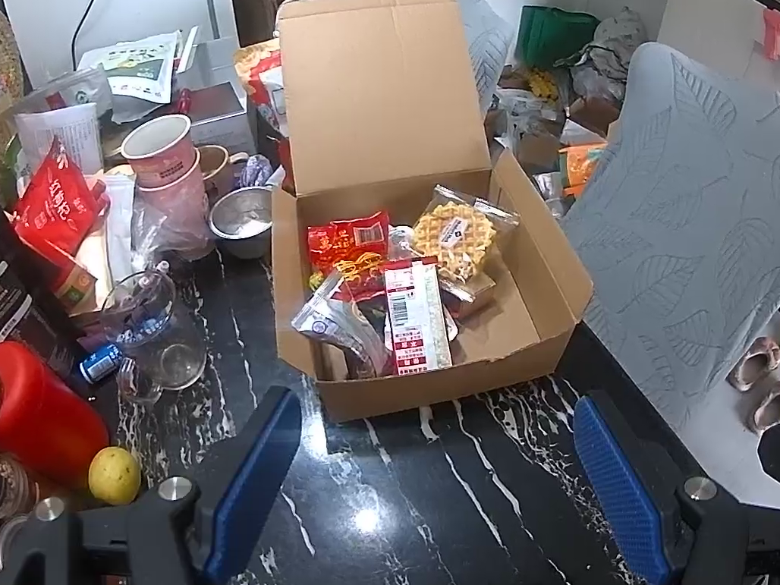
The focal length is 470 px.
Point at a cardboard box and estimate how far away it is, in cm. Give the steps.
Position in the image: (378, 70)
Opposite edges: (273, 215), (533, 188)
Apparent size = √((533 - 273)² + (215 - 188)²) = 261 px
Actual size ≈ 26.9 cm
Distance = focal length · actual size / apparent size = 470 · 26.9 / 261 = 48.4 cm
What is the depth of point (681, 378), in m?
0.671
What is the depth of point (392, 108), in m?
0.514
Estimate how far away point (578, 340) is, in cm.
49.4
